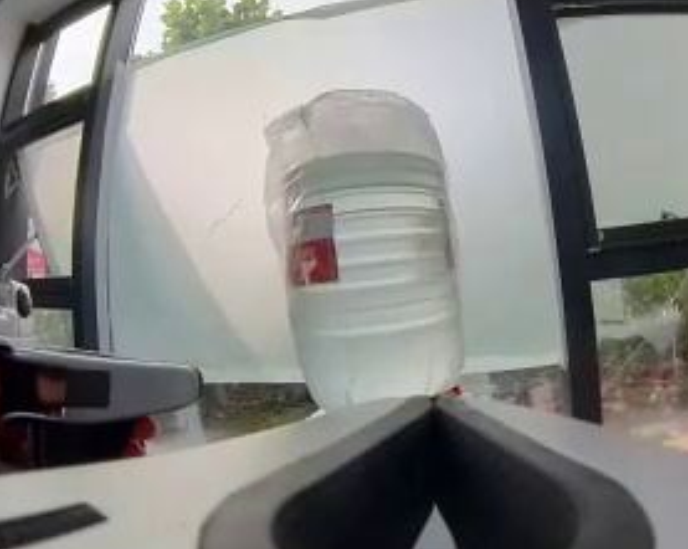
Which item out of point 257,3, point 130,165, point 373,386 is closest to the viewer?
point 373,386

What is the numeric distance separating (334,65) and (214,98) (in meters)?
0.465

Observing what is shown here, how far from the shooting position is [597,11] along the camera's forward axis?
795 mm

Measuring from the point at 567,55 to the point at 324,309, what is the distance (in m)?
1.024

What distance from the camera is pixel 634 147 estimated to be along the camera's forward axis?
0.812m

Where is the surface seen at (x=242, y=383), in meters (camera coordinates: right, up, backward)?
(-0.337, -0.358, -1.258)

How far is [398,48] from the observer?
1.021 m

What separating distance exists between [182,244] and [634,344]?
1.510 meters

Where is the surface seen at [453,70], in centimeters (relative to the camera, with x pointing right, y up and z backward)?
(30.3, 59.6, -96.5)

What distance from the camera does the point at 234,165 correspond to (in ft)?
4.031

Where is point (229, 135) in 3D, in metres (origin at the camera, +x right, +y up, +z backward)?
(-0.402, 0.458, -1.237)

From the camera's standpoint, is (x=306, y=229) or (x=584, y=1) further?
(x=584, y=1)

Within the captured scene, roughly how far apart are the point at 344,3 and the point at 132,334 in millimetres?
1416

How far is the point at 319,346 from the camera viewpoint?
1.579ft

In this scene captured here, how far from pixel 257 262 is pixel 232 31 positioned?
0.873 meters

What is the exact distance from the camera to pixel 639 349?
927 mm

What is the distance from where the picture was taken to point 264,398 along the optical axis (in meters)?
1.237

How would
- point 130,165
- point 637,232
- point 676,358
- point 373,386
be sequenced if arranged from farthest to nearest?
point 130,165 > point 676,358 > point 637,232 > point 373,386

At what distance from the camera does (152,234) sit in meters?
1.370

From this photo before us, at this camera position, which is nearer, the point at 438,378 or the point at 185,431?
the point at 438,378

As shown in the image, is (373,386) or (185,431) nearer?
(373,386)

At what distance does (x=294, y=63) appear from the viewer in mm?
1148

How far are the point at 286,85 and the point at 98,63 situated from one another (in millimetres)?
984
